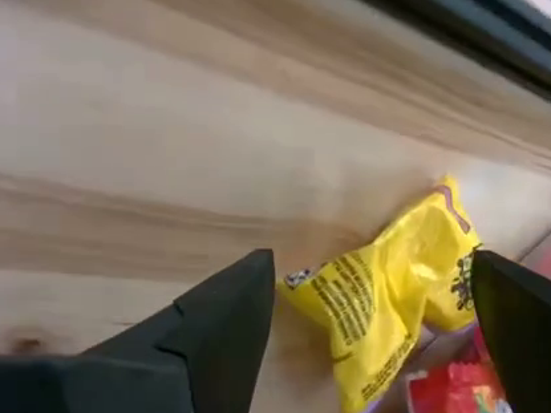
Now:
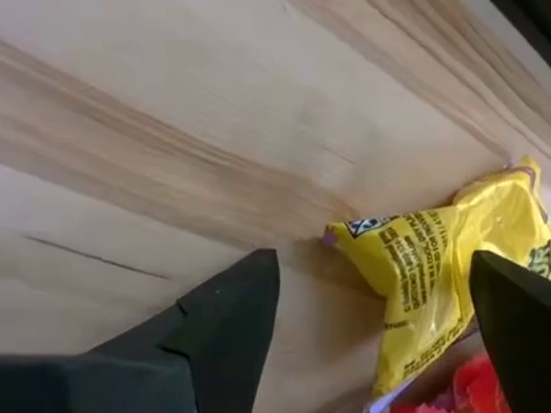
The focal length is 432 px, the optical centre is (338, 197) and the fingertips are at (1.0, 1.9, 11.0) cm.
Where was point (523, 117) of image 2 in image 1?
[476, 116]
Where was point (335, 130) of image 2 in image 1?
[321, 174]
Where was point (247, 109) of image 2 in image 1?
[250, 180]
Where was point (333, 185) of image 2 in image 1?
[329, 217]
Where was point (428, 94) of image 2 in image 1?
[389, 124]
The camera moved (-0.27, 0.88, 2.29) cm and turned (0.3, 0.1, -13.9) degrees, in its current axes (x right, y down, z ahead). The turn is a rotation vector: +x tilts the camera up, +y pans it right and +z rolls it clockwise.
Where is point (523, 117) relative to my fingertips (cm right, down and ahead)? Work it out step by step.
Same point in image 1: (476, 116)
Lens distortion: small
With the camera's turn undone = (476, 116) rotated by (-0.3, -0.1, 13.9) degrees = (490, 154)
Shift in y = 154 - 117 = 37 px
Pixels from centre = 154 - 197 = -43 px
Depth = (focal length * move down - pixels from centre * move ahead) / shift = (432 * 0.88 - (-43) * 2.29) / 37 = (380.16 - (-98.47)) / 37 = 478.63 / 37 = 12.9 cm
Right of the camera = (x - centre x) * depth / focal length = (523 - 338) * 12.9 / 432 = 5.5 cm
Down from the camera = (y - centre y) * depth / focal length = (117 - 197) * 12.9 / 432 = -2.4 cm
Offset = (right, down, depth) - fingertips = (5.5, -2.4, 12.9) - (1.0, 1.9, 11.0) = (4.5, -4.3, 1.9) cm
Between the fingers? no
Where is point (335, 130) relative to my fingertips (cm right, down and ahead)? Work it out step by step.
Same point in image 1: (321, 174)
Lens distortion: small
With the camera's turn undone = (321, 174) rotated by (-0.3, -0.1, 13.9) degrees = (326, 173)
Shift in y = 173 - 130 = 43 px
Pixels from centre = 173 - 197 = -24 px
Depth = (focal length * move down - pixels from centre * move ahead) / shift = (432 * 0.88 - (-24) * 2.29) / 43 = (380.16 - (-54.96)) / 43 = 435.12 / 43 = 10.1 cm
Right of the camera = (x - centre x) * depth / focal length = (335 - 338) * 10.1 / 432 = -0.1 cm
Down from the camera = (y - centre y) * depth / focal length = (130 - 197) * 10.1 / 432 = -1.6 cm
Offset = (right, down, depth) - fingertips = (-0.1, -1.6, 10.1) - (1.0, 1.9, 11.0) = (-1.1, -3.5, -0.9) cm
Between the fingers? no
